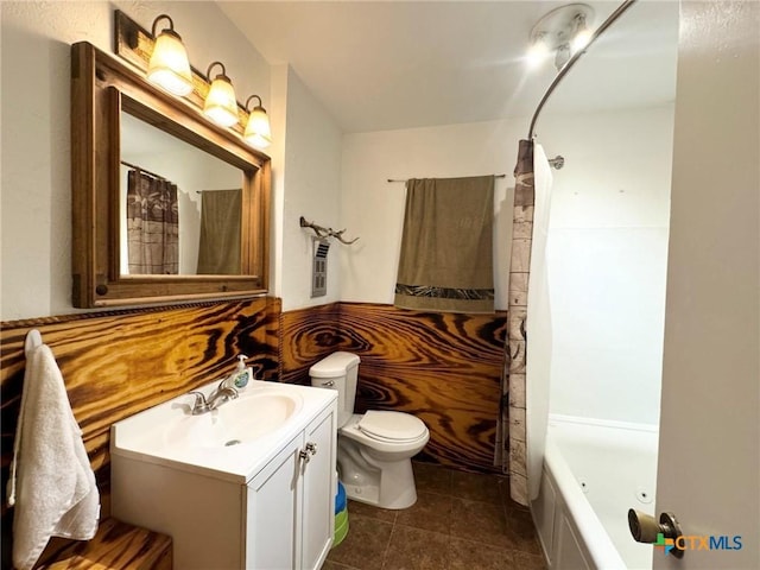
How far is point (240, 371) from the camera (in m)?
1.265
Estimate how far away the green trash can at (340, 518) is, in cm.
150.8
